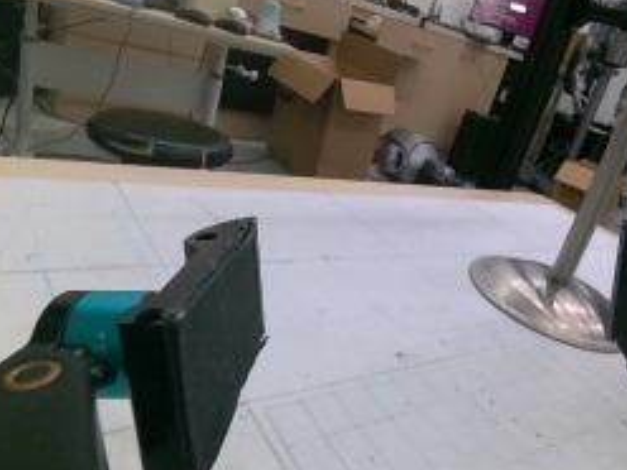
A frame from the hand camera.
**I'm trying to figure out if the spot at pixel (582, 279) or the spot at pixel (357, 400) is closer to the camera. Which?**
The spot at pixel (357, 400)

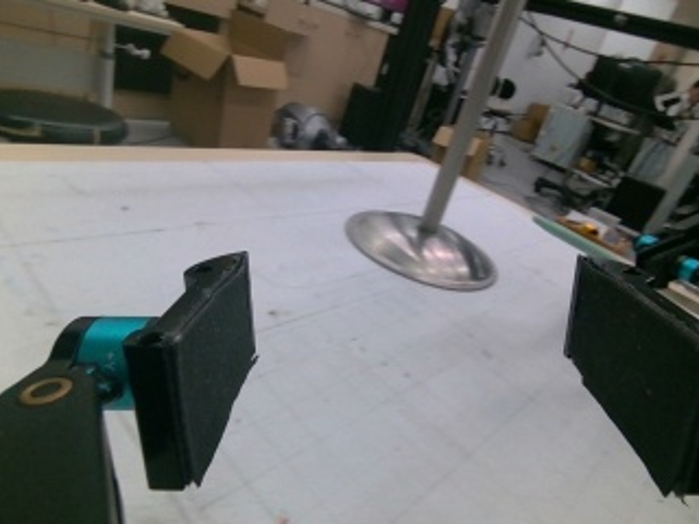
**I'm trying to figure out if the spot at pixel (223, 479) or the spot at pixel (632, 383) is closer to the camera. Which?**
The spot at pixel (632, 383)

